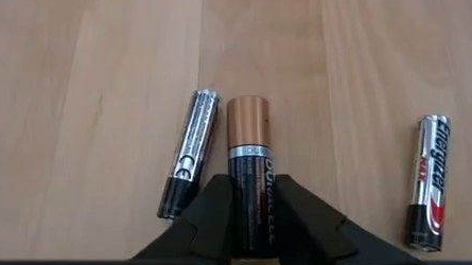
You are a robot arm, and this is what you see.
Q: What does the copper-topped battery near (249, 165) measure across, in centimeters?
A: About 1.2 centimeters
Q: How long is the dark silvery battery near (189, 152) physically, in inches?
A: About 1.5 inches
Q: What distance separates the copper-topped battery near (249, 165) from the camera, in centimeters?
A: About 9.6 centimeters
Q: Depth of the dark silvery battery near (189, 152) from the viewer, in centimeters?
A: About 9.8 centimeters
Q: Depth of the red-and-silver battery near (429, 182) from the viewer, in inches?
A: About 3.8 inches
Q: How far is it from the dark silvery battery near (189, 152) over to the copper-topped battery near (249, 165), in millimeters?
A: About 18 millimeters
